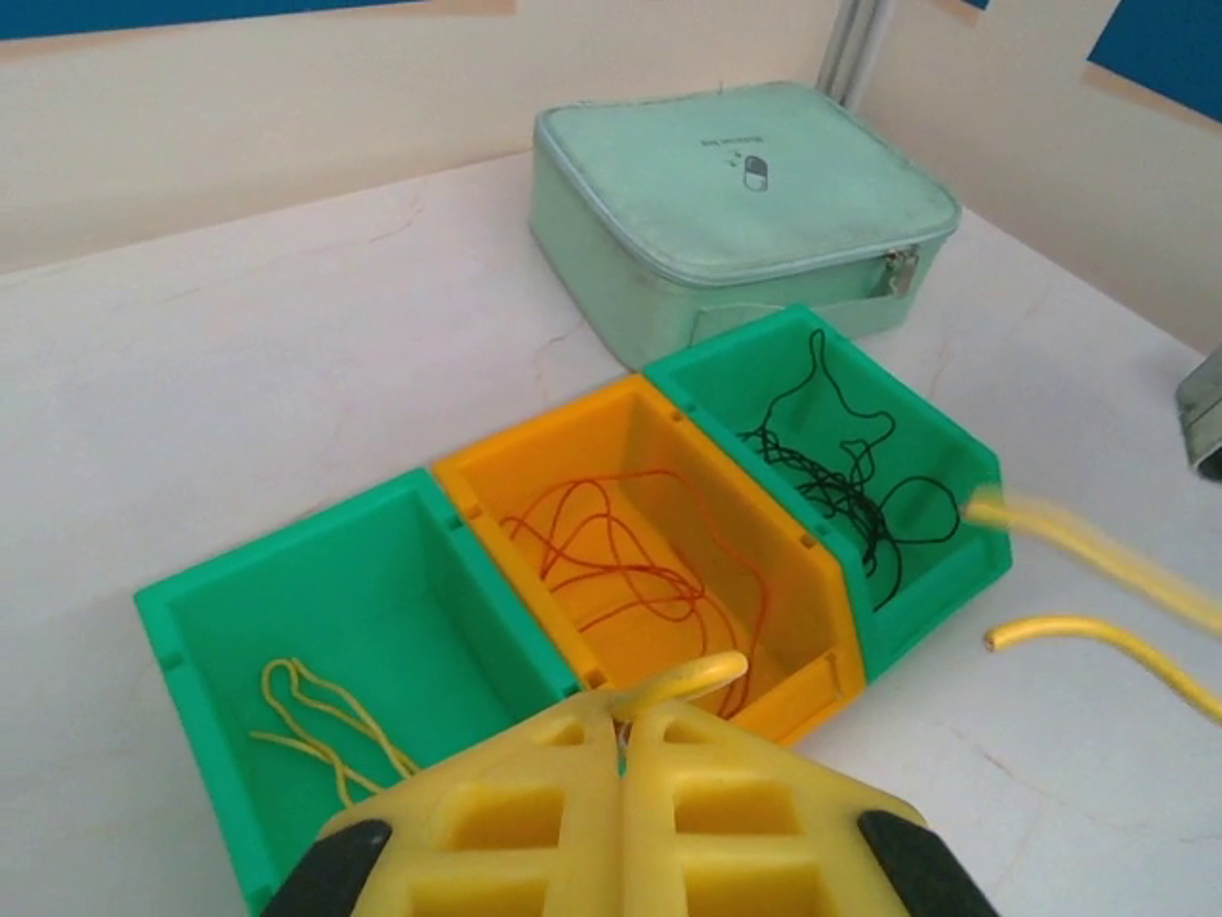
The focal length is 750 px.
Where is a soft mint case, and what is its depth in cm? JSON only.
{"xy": [694, 214], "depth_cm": 47.5}
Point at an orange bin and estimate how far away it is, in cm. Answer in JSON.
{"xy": [673, 564], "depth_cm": 40.1}
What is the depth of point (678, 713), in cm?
8.4
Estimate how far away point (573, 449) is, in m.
0.374
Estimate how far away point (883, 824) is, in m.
0.061
